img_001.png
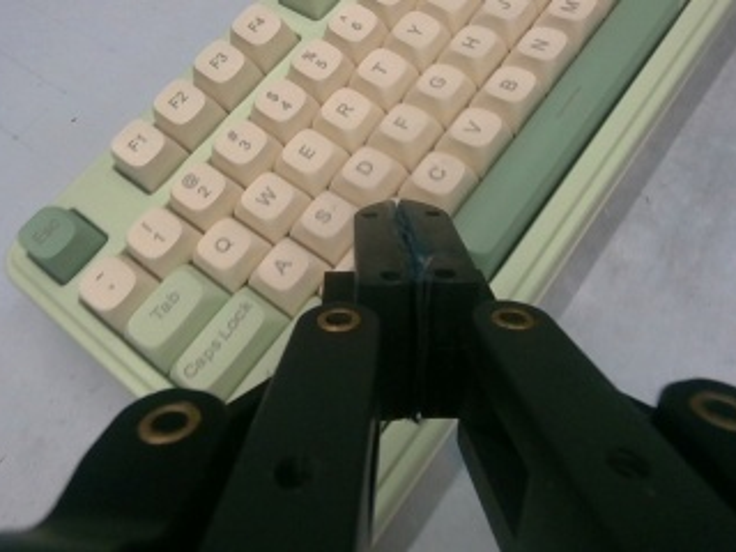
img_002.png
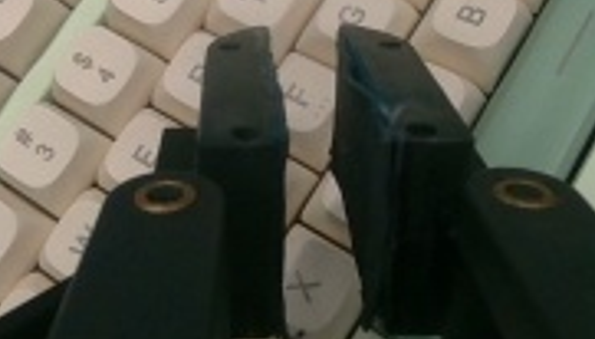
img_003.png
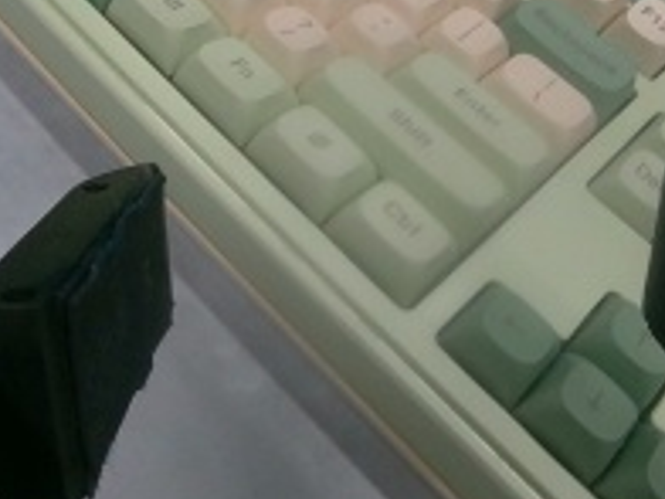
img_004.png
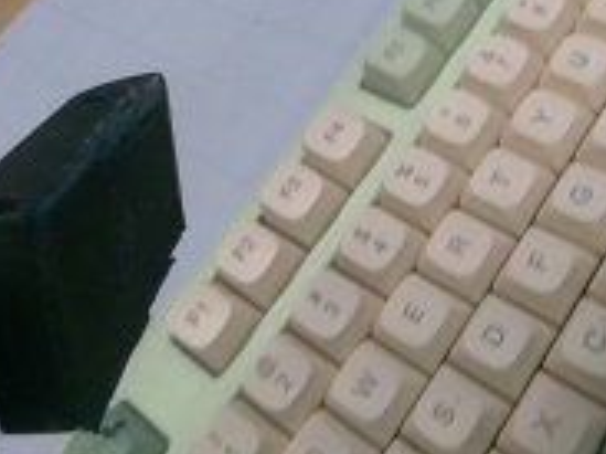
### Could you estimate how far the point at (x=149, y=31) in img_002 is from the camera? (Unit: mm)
137 millimeters

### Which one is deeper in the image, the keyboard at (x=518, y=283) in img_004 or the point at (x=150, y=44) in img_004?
The point at (x=150, y=44) in img_004

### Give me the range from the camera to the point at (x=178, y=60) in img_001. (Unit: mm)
226 millimeters

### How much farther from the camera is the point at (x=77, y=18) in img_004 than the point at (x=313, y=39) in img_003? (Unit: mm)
189 millimeters

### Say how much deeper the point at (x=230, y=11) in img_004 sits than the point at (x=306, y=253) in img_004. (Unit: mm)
113 millimeters

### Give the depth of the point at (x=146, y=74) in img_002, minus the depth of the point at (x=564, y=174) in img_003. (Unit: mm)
-31 millimeters

